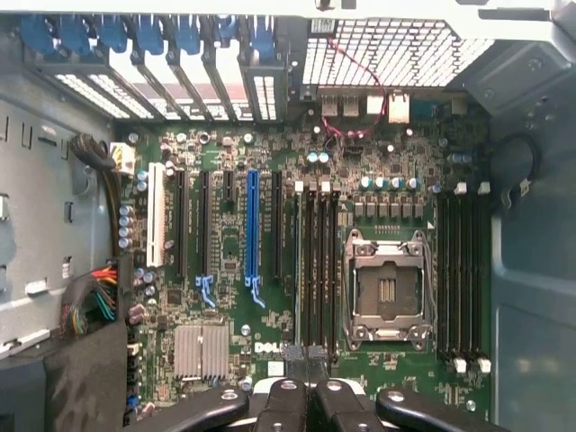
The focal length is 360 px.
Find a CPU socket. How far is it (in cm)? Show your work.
Location: (387, 303)
Endpoints: (387, 241), (387, 341)
Size in the image = 341 - 241 = 100 px
True size ~ 8.5 cm
Depth = focal length * true size / size in the image = 360 * 8.5 / 100 = 30.6 cm
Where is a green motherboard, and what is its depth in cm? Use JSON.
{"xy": [327, 191], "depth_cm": 28.9}
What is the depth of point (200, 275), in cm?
30.4
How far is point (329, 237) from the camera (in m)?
0.305
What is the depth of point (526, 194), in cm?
26.6
